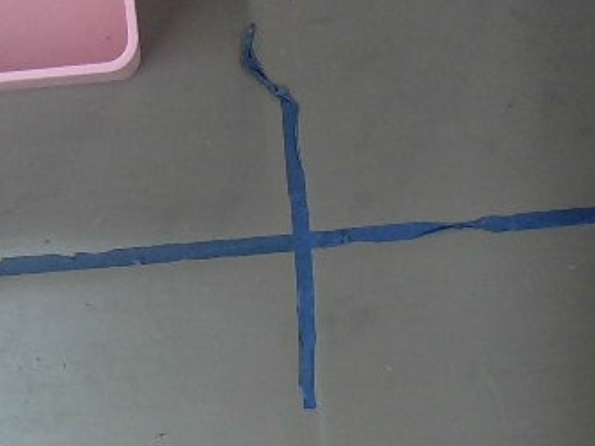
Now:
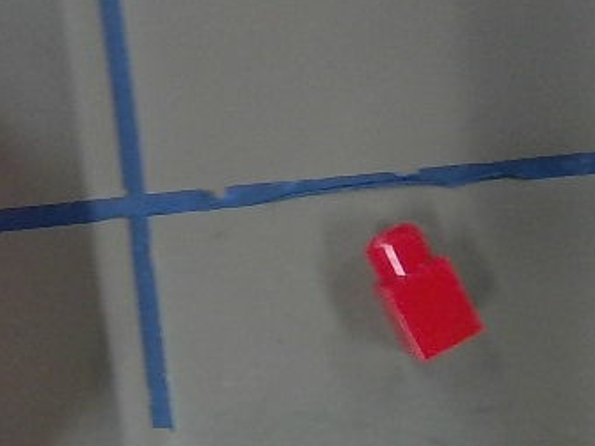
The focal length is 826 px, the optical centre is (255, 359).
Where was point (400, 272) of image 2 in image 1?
out of view
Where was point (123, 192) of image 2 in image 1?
out of view
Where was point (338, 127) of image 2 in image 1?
out of view
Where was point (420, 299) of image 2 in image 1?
out of view
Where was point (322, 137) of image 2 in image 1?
out of view
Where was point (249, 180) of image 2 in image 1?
out of view
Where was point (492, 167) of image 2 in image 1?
out of view
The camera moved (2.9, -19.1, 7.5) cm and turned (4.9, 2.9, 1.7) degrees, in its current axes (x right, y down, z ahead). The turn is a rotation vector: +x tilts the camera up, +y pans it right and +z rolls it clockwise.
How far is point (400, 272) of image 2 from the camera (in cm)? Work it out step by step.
Match in image 1: out of view, so can't triangulate
Estimated depth ≈ 36.7 cm
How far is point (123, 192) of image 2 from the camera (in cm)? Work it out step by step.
Match in image 1: out of view, so can't triangulate
Estimated depth ≈ 37.5 cm
